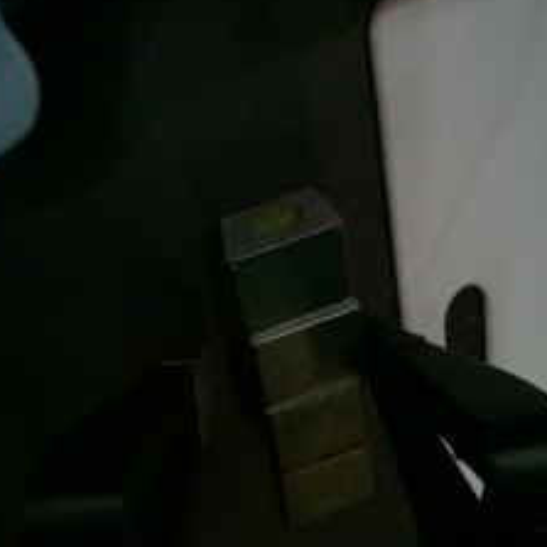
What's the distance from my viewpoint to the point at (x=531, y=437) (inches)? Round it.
About 3 inches
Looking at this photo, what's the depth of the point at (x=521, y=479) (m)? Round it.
About 0.07 meters
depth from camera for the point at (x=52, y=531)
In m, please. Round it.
About 0.07 meters
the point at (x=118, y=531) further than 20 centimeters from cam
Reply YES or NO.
NO
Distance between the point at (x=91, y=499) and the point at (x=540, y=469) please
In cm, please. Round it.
About 8 centimeters
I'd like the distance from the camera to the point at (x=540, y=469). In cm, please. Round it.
About 7 centimeters
